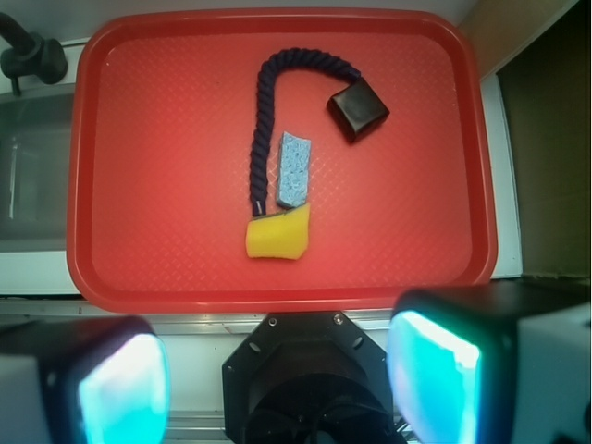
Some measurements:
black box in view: true
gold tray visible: false
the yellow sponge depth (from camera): 11.3 inches
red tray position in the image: [166, 166]
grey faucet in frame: true
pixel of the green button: green button not found
